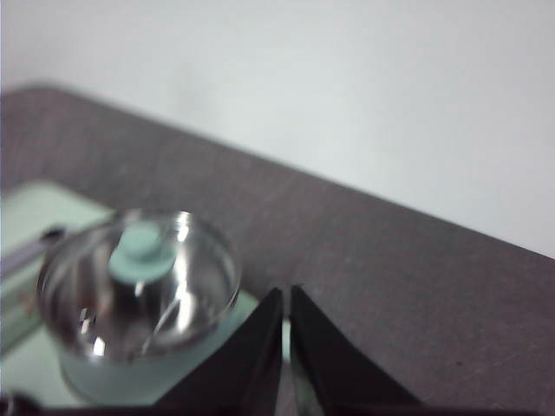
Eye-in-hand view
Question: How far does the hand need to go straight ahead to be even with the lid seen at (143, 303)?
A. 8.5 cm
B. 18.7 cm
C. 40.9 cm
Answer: B. 18.7 cm

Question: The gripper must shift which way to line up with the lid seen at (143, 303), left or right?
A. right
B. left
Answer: B. left

